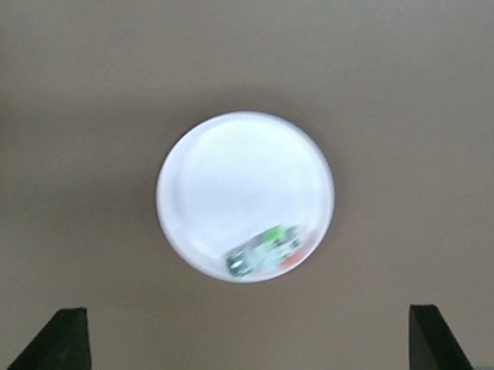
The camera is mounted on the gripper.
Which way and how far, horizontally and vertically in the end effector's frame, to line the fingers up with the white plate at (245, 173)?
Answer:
left 2.7 centimeters, down 4.8 centimeters
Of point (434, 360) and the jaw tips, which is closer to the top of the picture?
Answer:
the jaw tips
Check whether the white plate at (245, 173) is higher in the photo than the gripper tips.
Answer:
yes
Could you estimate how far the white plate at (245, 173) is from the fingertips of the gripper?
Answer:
42.5 centimeters
